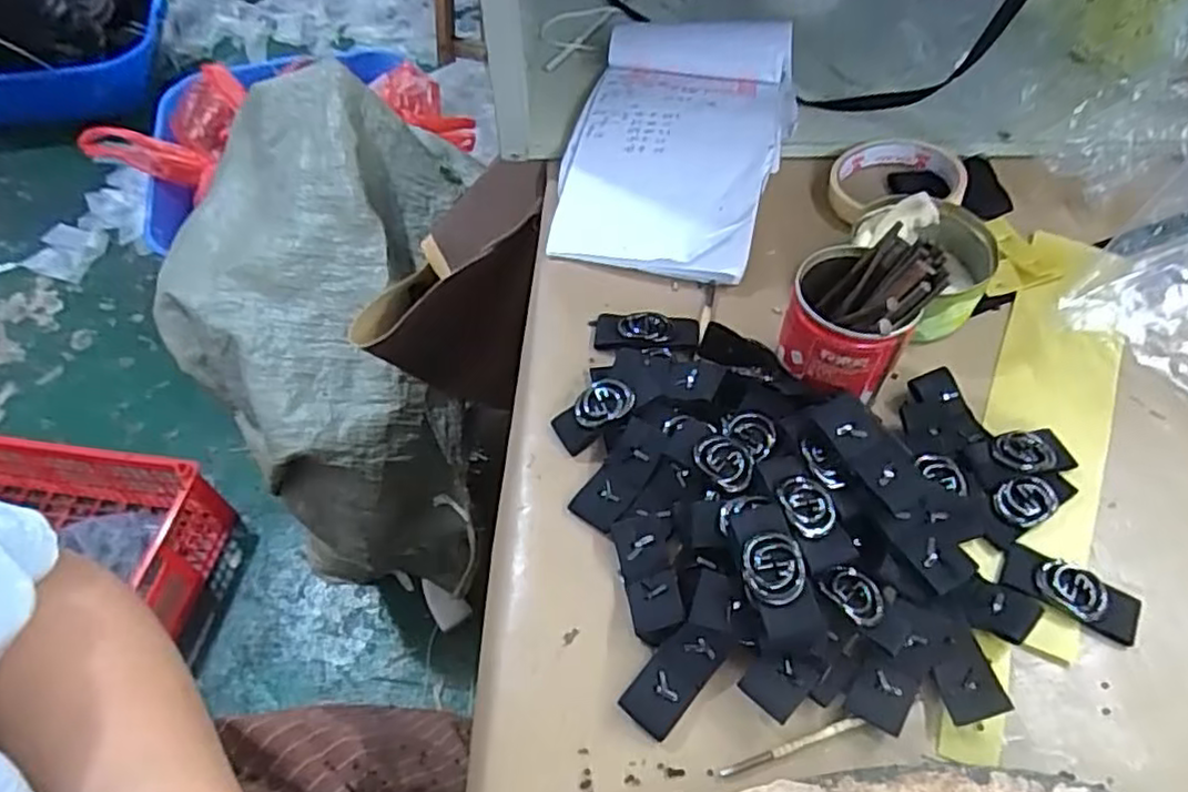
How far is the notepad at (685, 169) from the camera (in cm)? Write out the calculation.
Edge pixels: (683, 23), (683, 281)
True span ≈ 18.0 cm
Span in pixels = 281 - 23 = 258 px
Focal length ≈ 730 px
Depth = focal length · true span / span in pixels = 730 · 18.0 / 258 = 50.9 cm
